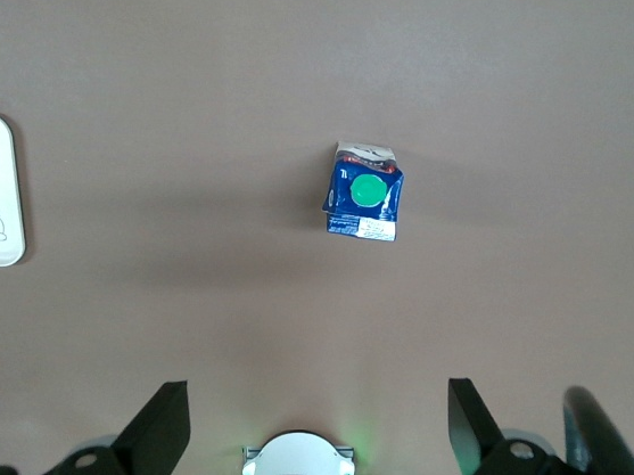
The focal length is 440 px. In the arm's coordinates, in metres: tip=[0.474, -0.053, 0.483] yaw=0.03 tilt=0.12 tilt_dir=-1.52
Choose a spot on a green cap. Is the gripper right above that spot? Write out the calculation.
Green cap: at (369, 189)
Where the gripper would land: (332, 219)
Error right in the picture: about 0.037 m
Error up in the picture: about 0.031 m
Picture right, in the arm's axes = (cos(yaw), sin(yaw)) = (cos(0.03), sin(0.03)) = (1.000, 0.030)
Picture up, in the arm's axes = (-sin(yaw), cos(yaw)) = (-0.030, 1.000)
Move = error right * picture right + error up * picture up = 0.037 * (1.000, 0.030) + 0.031 * (-0.030, 1.000) = (0.036, 0.032) m
Goal = tip + move = (0.474, -0.053) + (0.036, 0.032) = (0.510, -0.021) m
Length of the move = sqrt(0.036^2 + 0.032^2) = 0.048 m
Lined up (within 0.02 m)? 0.048 >= 0.02, so no
